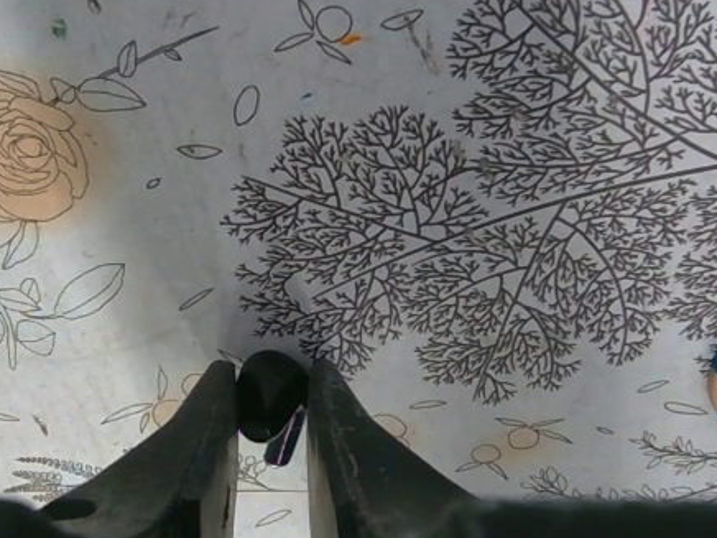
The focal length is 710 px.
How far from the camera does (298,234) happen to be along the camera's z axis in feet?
0.442

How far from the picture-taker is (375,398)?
0.155m

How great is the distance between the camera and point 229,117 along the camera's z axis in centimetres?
12.3

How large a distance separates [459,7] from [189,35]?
43 millimetres

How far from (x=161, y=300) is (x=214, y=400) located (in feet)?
0.121

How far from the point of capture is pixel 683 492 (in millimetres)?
168

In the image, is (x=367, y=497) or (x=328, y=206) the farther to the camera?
(x=328, y=206)

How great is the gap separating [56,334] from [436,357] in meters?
0.081

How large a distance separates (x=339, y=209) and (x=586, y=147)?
0.143 feet

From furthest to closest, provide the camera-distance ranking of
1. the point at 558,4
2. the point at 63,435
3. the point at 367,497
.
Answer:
1. the point at 63,435
2. the point at 558,4
3. the point at 367,497

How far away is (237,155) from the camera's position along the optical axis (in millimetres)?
126

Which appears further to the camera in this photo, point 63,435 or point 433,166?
point 63,435

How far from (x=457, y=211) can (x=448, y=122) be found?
0.055ft

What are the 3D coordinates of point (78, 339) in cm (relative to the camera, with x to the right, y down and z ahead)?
(-6.1, 1.5, 14.8)

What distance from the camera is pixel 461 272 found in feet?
0.454

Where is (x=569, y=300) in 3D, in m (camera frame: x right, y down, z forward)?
(0.040, 0.006, 0.141)

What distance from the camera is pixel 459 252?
13.7 cm

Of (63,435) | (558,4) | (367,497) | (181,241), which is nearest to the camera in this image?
(367,497)

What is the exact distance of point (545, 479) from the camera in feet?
0.546

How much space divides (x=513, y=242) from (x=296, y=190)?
0.041 m

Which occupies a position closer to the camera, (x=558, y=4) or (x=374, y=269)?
(x=558, y=4)

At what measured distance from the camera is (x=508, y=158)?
127mm

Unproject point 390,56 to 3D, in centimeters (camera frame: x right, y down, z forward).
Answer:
(0.5, -3.4, 11.8)
